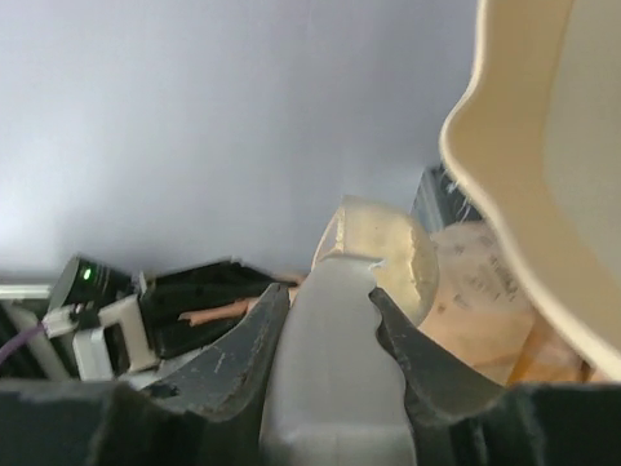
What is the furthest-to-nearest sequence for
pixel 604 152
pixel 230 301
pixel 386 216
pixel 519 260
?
pixel 230 301 → pixel 604 152 → pixel 519 260 → pixel 386 216

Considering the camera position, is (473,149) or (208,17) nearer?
(473,149)

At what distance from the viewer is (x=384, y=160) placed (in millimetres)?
825

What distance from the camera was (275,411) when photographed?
0.269ft

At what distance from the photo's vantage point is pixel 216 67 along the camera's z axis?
69.0 cm

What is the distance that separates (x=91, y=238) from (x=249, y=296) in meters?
0.598

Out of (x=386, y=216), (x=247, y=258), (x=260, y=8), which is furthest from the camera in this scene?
(x=247, y=258)

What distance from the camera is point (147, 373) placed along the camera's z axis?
17.00 inches

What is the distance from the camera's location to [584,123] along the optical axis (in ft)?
1.048

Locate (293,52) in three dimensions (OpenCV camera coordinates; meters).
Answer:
(-0.022, -0.241, 0.676)

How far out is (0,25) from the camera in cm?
64.1

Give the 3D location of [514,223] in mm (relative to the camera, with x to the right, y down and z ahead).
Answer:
(105, -5, 255)

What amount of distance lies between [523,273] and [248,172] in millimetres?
644

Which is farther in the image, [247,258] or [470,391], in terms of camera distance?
[247,258]

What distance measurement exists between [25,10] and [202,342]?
0.485 m

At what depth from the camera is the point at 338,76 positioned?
0.704 meters

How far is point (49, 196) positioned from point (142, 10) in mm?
384

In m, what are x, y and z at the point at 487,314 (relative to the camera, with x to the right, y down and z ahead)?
(0.127, 0.058, 0.357)

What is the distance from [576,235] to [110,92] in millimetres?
640

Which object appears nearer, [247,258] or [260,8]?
[260,8]

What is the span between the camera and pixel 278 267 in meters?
1.018

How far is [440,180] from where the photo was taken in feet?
2.623

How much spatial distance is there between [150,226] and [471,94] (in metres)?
0.736
